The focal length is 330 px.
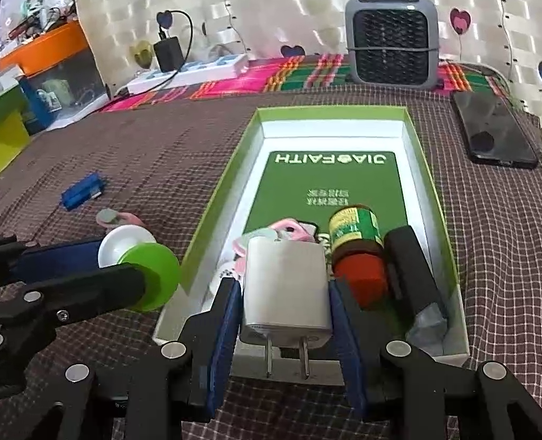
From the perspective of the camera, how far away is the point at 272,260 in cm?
12.2

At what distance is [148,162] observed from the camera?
355 mm

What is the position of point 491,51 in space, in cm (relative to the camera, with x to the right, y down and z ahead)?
(37.9, -28.7, 40.8)

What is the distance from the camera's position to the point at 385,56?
1.146ft

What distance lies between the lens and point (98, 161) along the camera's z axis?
1.275 ft

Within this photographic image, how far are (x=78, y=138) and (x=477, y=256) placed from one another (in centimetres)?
57.7

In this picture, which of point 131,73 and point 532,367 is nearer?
point 532,367

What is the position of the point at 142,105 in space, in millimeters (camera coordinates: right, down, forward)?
(-229, -200, 520)

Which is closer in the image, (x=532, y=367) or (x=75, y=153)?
(x=532, y=367)

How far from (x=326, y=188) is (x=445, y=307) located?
144 mm

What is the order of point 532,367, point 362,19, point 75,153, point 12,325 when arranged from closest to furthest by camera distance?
point 12,325, point 532,367, point 362,19, point 75,153

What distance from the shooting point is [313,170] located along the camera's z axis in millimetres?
279

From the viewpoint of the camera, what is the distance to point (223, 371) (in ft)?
0.270

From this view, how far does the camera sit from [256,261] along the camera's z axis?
0.123 meters

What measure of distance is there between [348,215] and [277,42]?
0.504m

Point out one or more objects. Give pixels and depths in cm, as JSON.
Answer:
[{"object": "green box", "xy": [426, 167], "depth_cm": 20.5}, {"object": "checked counter", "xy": [521, 232], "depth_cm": 18.4}]

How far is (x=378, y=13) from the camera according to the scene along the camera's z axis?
31.5 cm

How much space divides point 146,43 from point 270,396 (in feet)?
2.470
